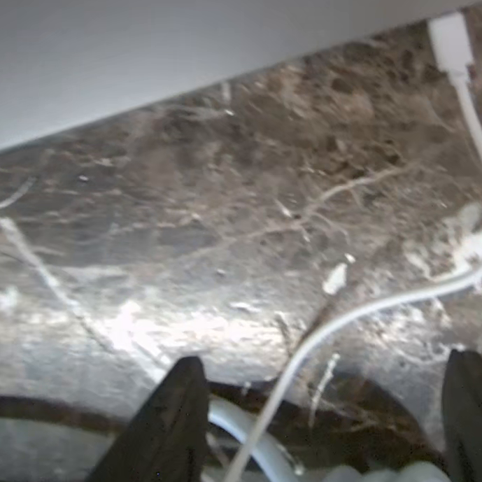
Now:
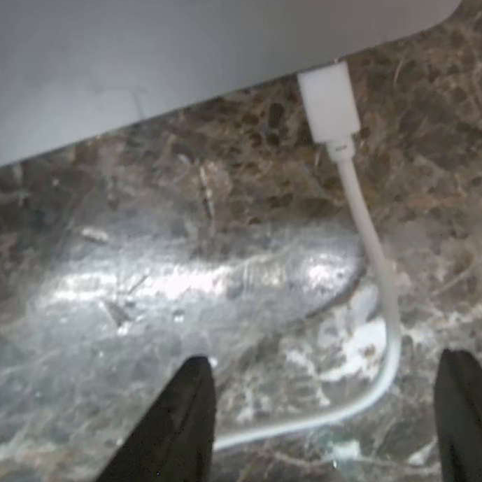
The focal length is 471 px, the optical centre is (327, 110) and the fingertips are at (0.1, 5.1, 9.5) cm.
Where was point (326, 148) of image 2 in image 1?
[447, 76]
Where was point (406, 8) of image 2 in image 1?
out of view
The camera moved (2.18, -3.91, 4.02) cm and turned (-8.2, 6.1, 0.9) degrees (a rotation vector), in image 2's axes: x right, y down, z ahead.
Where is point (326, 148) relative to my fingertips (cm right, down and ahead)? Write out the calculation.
Same point in image 1: (447, 76)
Lens distortion: small
With the camera's turn undone = (447, 76) rotated by (8.2, -6.1, -0.9) degrees = (396, 7)
Parallax in y = 7 - 148 = -141 px
Pixels from centre = 7 - 110 = -103 px
Depth = (focal length * move down - pixels from centre * move ahead) / parallax = (471 * (-3.91) - (-103) * 4.02) / (-141) = (-1841.61 - (-414.06)) / (-141) = -1427.55 / (-141) = 10.1 cm
Right of the camera = (x - centre x) * depth / focal length = (326 - 327) * 10.1 / 471 = 0.0 cm
Down from the camera = (y - centre y) * depth / focal length = (148 - 110) * 10.1 / 471 = 0.8 cm
From the fingertips = (right, down, depth) - fingertips = (0.0, 0.8, 10.1) - (0.1, 5.1, 9.5) = (-0.1, -4.3, 0.6) cm
Between the fingers? no
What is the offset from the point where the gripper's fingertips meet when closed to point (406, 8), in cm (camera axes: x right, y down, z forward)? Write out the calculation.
Same point in image 1: out of view, so can't triangulate
Depth: about 9.8 cm
Right of the camera = (x - centre x) * depth / focal length = (406 - 327) * 9.8 / 471 = 1.6 cm
Down from the camera = (y - centre y) * depth / focal length = (8 - 110) * 9.8 / 471 = -2.1 cm
From the fingertips = (right, down, depth) - fingertips = (1.6, -2.1, 9.8) - (0.1, 5.1, 9.5) = (1.5, -7.2, 0.3) cm
Between the fingers? no
